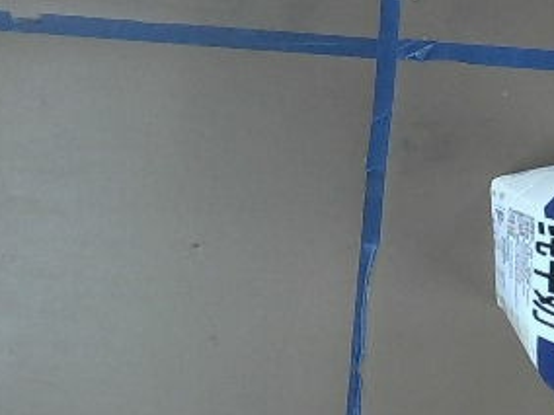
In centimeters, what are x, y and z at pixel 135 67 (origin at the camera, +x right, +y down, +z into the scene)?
(-7.1, -7.1, 47.8)

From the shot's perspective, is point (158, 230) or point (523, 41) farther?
point (158, 230)

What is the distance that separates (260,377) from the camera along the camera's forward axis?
501 millimetres

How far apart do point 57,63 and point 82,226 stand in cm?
8.5

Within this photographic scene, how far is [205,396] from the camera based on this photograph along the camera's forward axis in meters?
0.505

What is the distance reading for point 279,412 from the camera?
19.82 inches

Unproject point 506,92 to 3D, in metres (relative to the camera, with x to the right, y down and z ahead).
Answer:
(0.118, -0.059, 0.463)

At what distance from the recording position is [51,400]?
0.514m

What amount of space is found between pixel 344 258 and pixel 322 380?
0.071 metres

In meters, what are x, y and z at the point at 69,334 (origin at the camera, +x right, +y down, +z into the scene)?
(-0.113, 0.070, 0.506)

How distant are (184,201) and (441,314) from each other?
15.1cm

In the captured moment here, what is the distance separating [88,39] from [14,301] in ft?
0.480

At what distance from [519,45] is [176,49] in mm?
175

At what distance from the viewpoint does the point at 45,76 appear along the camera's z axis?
48.3cm

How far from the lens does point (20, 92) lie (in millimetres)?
486

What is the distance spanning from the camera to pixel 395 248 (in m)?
0.482

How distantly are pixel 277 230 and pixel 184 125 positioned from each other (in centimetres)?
7.3

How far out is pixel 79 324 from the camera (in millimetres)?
504

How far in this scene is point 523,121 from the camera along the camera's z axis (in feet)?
1.523

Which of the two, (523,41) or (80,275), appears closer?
(523,41)
